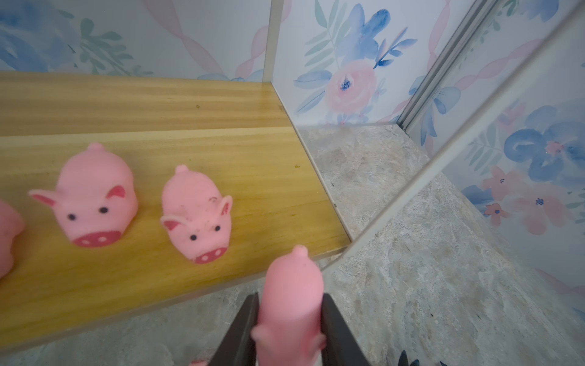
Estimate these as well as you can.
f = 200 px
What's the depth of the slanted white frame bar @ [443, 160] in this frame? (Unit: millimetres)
76mm

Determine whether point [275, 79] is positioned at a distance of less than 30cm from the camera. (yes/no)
no

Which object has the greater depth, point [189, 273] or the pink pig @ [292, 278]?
point [189, 273]

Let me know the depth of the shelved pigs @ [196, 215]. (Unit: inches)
3.9in

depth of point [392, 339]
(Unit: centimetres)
25.7cm

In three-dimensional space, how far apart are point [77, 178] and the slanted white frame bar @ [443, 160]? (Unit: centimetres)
16.1cm

